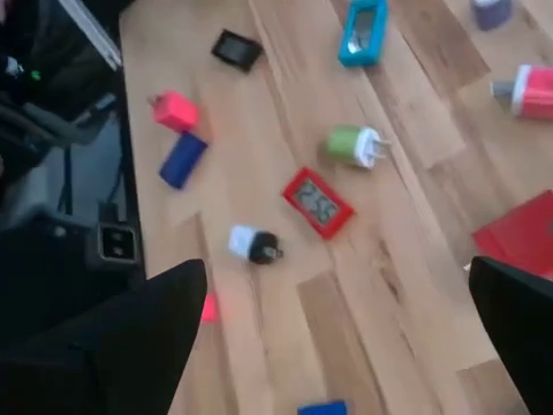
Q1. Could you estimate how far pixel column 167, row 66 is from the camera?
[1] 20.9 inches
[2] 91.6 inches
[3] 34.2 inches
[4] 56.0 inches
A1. [1]

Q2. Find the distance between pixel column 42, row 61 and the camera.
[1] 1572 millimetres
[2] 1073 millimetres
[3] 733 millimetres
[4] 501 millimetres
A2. [3]

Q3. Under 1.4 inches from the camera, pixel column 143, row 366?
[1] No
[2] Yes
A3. [1]

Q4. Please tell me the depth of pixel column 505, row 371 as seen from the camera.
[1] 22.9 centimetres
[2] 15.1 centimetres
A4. [1]

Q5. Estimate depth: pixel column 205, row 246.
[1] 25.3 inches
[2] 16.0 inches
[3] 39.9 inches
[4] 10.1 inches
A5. [2]

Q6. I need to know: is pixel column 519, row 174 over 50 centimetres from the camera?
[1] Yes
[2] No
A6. [2]

